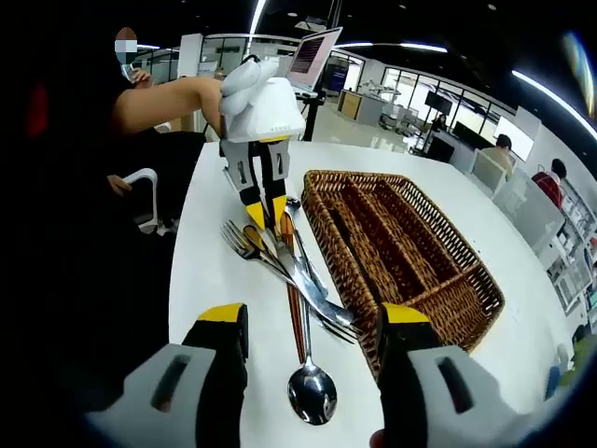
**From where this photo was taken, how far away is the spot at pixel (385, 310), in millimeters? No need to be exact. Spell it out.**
ninety-five millimetres

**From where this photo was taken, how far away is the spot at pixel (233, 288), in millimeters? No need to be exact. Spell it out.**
two hundred six millimetres

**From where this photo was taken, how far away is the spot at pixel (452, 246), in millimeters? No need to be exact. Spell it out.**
two hundred ninety-eight millimetres

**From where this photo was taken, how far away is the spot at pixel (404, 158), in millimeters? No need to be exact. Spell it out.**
six hundred seventy-five millimetres

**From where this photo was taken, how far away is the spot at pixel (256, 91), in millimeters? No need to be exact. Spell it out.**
one hundred thirty millimetres

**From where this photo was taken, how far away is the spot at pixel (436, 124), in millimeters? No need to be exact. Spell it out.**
three thousand one hundred twenty-eight millimetres

